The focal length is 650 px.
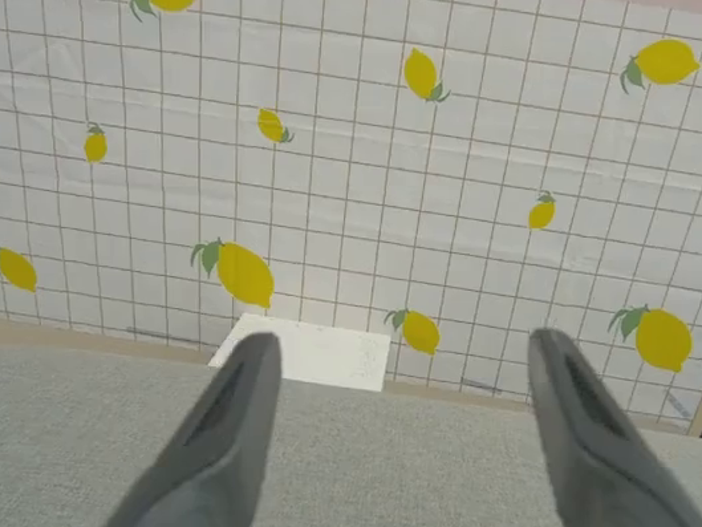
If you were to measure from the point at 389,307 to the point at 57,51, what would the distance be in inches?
20.93

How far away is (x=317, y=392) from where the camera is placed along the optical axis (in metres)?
0.411

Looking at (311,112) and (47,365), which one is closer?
(47,365)

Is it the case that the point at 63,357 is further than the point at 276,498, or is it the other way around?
the point at 63,357

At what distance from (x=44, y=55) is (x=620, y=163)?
0.726m

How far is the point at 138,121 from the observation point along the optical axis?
2.780ft

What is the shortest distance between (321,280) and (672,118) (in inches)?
19.13

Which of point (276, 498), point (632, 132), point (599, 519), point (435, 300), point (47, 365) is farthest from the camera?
point (435, 300)

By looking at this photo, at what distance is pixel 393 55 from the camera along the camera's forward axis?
780 mm

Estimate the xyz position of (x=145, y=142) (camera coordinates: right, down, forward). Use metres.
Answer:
(-0.267, -0.157, 0.858)

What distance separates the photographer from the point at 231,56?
2.638 ft

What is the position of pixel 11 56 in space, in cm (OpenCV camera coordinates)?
(-42.6, -26.0, 83.6)

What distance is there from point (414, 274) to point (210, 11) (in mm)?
410

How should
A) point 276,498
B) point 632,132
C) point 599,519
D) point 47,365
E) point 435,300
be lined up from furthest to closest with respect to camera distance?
point 435,300
point 632,132
point 47,365
point 276,498
point 599,519

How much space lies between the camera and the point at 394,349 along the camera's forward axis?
3.033ft

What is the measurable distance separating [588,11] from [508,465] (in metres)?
0.587

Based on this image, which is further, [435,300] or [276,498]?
[435,300]

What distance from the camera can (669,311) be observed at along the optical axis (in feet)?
2.781

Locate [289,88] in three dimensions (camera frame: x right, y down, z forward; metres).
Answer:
(-0.075, -0.215, 0.809)

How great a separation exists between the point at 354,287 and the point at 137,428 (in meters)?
0.566

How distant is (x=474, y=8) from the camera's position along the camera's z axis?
2.467ft

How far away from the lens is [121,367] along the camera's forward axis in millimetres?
421

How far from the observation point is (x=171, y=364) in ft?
1.436
